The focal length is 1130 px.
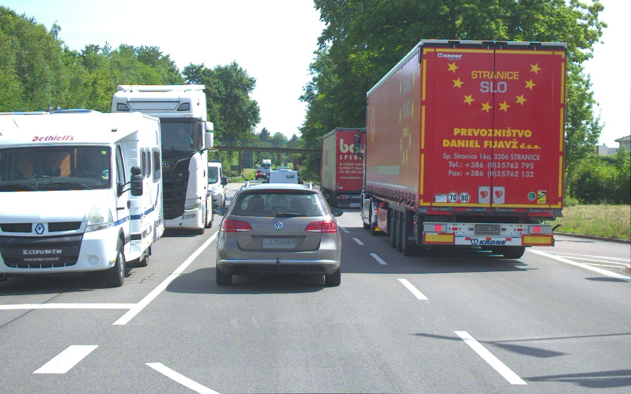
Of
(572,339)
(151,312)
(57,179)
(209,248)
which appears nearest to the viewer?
(572,339)

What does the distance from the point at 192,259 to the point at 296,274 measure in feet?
24.7

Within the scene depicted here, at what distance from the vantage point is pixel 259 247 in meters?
14.7

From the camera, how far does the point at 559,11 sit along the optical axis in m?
56.5

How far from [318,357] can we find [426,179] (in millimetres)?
9817

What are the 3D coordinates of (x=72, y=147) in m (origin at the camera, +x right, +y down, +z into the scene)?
(-3.46, -0.65, 16.15)

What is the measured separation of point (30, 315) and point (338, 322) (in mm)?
3552

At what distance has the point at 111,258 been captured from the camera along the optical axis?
1514 centimetres

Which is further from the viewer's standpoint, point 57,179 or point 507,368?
point 57,179

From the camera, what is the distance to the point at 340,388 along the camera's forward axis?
8381mm

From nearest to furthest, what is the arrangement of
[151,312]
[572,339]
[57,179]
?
[572,339], [151,312], [57,179]

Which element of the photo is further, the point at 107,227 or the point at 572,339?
the point at 107,227

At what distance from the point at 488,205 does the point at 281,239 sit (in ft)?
18.8

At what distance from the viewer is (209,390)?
832cm

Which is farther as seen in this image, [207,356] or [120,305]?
[120,305]

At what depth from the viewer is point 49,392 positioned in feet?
26.6

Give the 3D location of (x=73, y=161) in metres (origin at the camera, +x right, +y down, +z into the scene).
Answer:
(-4.20, -0.56, 19.69)

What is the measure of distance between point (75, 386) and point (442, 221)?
12.0 metres

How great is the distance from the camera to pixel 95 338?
1098 centimetres

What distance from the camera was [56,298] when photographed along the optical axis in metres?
14.7

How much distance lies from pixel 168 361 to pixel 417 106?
13.2 m

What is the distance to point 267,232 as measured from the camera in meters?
14.7

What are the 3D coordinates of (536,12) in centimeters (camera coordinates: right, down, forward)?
(1197, -963, 6034)
